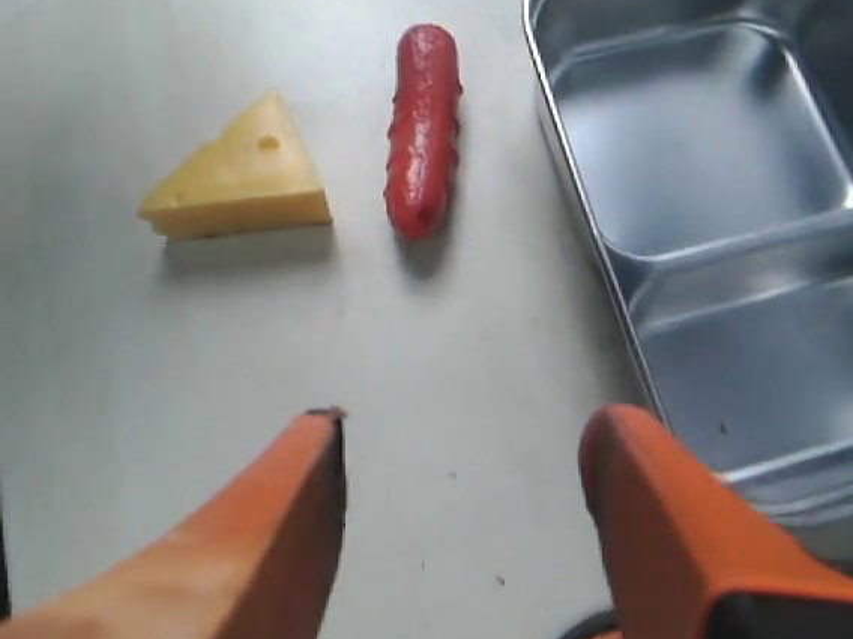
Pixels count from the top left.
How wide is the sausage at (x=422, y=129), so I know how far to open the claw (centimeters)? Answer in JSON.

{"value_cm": 3.0}

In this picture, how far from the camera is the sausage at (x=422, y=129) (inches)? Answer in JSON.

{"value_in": 11.9}

